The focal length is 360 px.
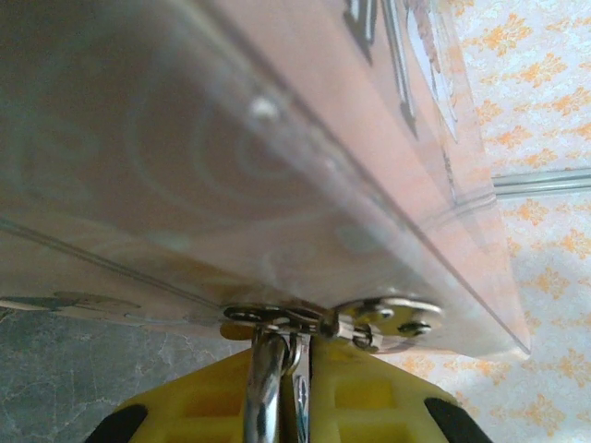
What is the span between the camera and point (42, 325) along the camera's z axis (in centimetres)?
11.9

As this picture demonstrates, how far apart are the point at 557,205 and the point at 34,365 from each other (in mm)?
844

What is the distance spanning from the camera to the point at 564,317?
62.3 centimetres

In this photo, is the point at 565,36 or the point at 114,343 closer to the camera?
the point at 114,343

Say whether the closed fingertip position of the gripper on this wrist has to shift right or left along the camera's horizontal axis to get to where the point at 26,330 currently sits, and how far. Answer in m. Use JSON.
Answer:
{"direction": "left", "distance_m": 0.085}

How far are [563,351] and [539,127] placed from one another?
37.6 centimetres

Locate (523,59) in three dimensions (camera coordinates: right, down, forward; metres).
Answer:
(0.313, -0.219, 0.484)

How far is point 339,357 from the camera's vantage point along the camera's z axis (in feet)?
0.257

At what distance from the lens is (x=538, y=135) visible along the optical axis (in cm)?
61.6

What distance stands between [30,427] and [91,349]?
0.030 metres

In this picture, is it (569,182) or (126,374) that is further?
(569,182)

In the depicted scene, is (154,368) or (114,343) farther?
(154,368)

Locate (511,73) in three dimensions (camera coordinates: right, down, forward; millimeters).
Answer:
(309, -209, 505)

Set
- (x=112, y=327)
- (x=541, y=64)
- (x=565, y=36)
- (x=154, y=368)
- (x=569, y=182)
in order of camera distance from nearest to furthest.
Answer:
1. (x=112, y=327)
2. (x=154, y=368)
3. (x=565, y=36)
4. (x=541, y=64)
5. (x=569, y=182)

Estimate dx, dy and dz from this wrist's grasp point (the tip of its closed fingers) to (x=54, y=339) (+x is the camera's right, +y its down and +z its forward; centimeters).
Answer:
(-8.2, 0.5, 2.9)

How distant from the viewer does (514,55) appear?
18.91 inches

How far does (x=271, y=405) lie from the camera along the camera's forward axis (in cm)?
6.1

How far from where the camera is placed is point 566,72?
500mm

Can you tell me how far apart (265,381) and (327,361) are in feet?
0.054

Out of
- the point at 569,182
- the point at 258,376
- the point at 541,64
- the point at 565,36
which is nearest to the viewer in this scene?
the point at 258,376

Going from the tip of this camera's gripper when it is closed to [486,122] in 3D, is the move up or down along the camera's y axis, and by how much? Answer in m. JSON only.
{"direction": "up", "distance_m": 0.200}

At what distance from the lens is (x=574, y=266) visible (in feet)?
2.136

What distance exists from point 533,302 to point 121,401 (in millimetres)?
710

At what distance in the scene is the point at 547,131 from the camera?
0.606m

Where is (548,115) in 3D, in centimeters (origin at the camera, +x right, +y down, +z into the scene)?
(41.1, -17.1, 57.5)

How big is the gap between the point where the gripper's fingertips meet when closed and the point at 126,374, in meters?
0.100
